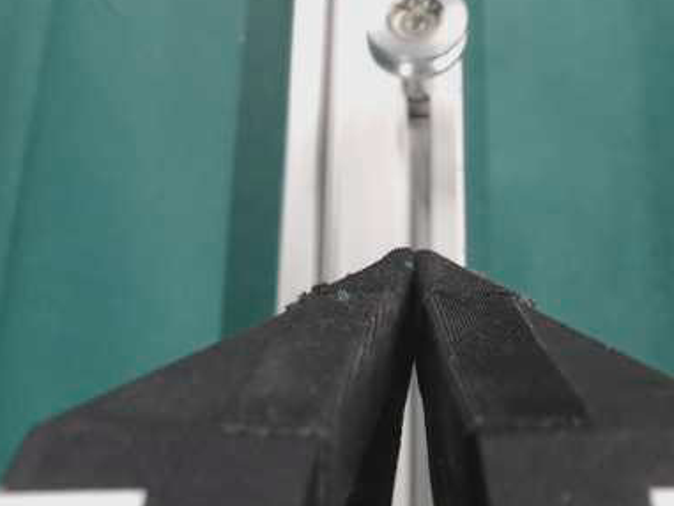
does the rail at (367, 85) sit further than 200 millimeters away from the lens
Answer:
yes
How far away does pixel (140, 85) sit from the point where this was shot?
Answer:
around 428 millimeters
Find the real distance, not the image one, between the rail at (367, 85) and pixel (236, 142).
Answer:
around 53 millimeters
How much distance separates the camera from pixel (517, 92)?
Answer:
around 415 millimeters
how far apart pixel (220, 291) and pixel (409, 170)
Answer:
around 80 millimeters
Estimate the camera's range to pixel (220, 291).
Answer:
around 388 millimeters
